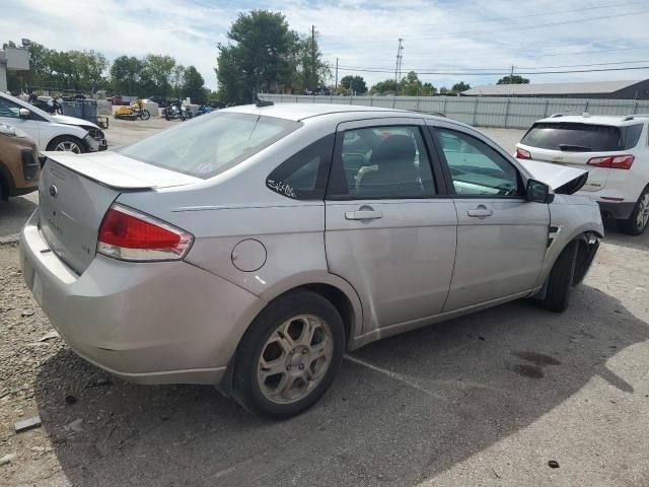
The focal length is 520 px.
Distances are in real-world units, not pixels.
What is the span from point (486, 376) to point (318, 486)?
157cm

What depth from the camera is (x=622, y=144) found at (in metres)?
7.38

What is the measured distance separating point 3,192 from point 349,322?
5351 mm

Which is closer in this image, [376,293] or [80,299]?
[80,299]

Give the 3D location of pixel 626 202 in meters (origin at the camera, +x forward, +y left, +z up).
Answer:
(7.43, -4.31, 0.59)

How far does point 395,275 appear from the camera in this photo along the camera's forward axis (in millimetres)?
3104

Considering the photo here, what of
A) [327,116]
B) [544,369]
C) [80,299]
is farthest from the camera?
[544,369]

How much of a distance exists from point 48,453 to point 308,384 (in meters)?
1.32

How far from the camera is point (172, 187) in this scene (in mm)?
2428

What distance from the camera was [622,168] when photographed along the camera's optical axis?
7281 millimetres

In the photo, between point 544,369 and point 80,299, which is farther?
point 544,369

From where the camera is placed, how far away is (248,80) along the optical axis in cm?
7994

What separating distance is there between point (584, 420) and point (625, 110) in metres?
31.2

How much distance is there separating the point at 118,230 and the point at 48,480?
1.15 metres

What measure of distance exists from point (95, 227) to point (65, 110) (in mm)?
21776

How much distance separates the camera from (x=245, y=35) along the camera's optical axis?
78125mm

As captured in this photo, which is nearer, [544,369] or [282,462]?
[282,462]

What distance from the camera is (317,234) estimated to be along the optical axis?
2.70m

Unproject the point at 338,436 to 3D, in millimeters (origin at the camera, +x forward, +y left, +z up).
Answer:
(2758, -73, -1025)

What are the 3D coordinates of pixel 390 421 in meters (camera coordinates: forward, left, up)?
(2.92, -0.37, -1.00)

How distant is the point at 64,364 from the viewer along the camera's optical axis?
3223 mm

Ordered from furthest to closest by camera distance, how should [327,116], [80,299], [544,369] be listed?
[544,369] → [327,116] → [80,299]

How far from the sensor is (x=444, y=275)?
11.1ft
